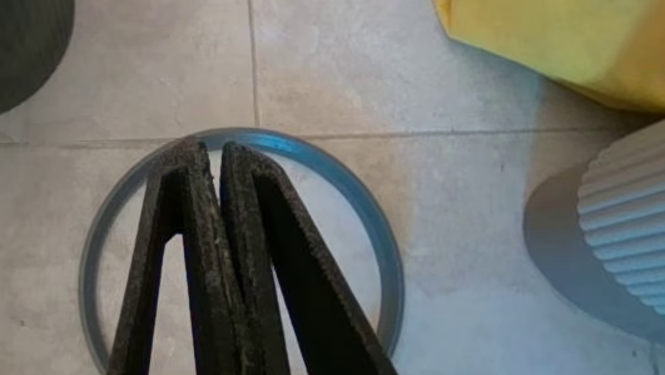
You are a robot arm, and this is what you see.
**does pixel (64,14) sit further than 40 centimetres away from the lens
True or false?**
true

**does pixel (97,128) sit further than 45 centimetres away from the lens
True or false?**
true

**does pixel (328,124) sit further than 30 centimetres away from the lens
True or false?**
true

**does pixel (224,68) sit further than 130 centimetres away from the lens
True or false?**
false

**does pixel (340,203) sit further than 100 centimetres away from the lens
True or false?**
false

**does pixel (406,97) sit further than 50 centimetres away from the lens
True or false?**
true

